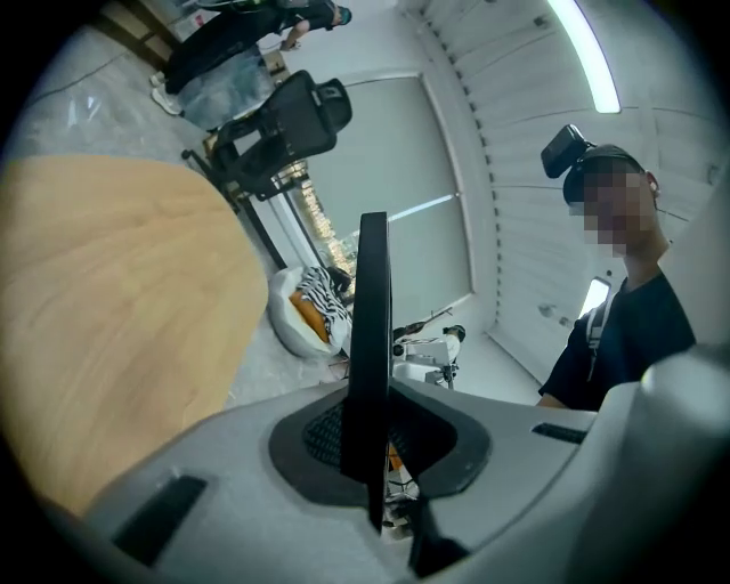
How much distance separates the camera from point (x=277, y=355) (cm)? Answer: 114.2 cm, roughly.
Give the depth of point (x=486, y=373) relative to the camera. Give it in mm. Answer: The depth is 2480 mm.
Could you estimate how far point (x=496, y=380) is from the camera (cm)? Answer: Its depth is about 230.8 cm.
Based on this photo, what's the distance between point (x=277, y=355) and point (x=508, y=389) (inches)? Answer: Somewhere around 128.8 in.
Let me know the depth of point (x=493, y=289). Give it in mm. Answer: The camera is 2739 mm from point (x=493, y=289).
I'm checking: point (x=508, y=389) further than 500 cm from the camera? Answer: nope
